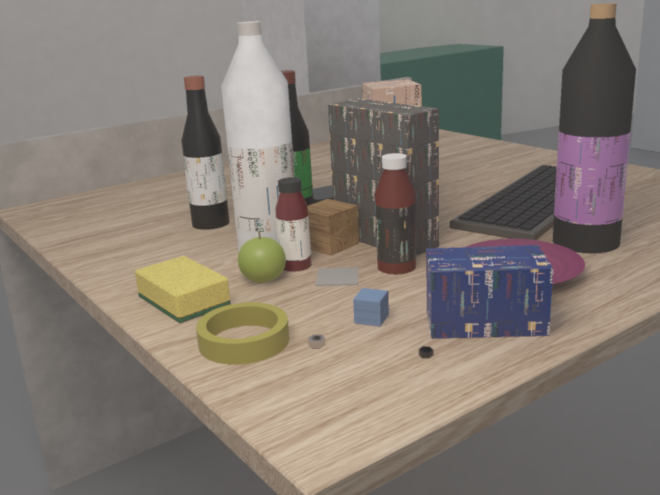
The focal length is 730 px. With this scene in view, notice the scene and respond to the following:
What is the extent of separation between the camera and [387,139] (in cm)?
94.7

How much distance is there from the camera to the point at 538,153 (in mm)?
1481

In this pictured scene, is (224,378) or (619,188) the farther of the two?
(619,188)

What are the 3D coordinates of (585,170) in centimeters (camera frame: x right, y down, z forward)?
(32.5, -9.8, 92.4)

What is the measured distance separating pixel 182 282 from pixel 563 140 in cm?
51.4

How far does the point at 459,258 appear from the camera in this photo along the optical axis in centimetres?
76.2

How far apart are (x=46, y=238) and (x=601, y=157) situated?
82.3 centimetres

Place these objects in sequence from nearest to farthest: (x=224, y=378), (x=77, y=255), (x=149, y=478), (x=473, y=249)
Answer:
(x=224, y=378)
(x=473, y=249)
(x=77, y=255)
(x=149, y=478)

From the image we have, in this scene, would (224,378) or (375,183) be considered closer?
(224,378)

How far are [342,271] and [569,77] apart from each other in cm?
37.5

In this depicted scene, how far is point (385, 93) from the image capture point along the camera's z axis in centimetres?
108.8

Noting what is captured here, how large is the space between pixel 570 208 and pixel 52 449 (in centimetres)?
112.9

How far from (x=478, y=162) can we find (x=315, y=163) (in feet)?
1.077

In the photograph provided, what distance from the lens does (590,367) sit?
29.08 inches

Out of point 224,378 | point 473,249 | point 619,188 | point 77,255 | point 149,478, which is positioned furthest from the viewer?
point 149,478

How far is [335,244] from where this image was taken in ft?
3.289

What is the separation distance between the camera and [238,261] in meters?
0.912

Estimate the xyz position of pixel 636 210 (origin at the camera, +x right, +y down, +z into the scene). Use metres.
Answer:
(0.469, -0.056, 1.111)

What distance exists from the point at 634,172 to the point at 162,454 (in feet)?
3.708

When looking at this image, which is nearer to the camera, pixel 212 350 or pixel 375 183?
pixel 212 350

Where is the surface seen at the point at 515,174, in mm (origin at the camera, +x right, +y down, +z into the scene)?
(342, -135, 1339)

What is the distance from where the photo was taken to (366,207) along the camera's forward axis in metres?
1.014

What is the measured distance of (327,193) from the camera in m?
1.259
